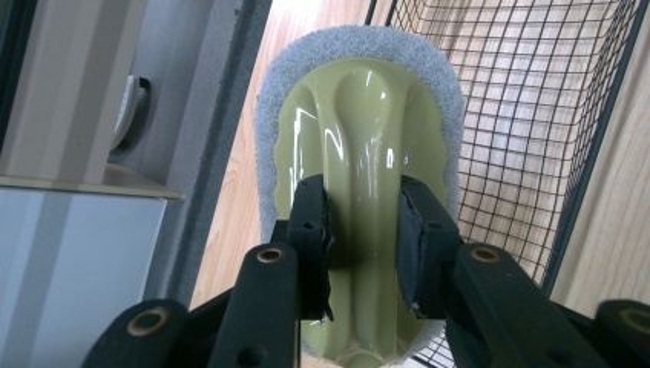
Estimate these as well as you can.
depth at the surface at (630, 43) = 0.168 meters.
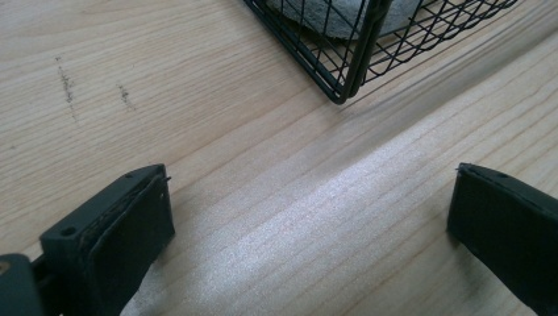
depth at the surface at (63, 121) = 0.116 meters.
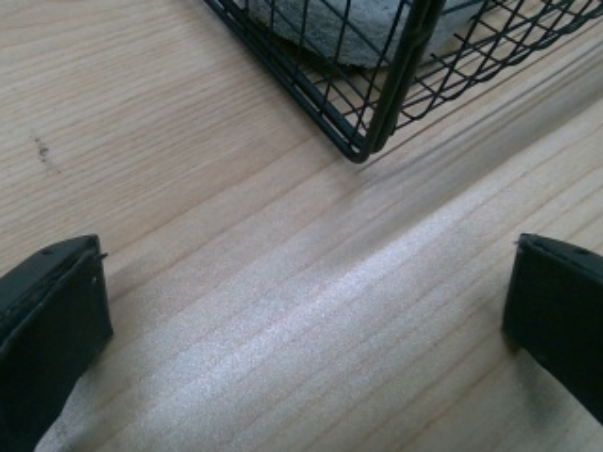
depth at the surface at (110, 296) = 0.096 meters.
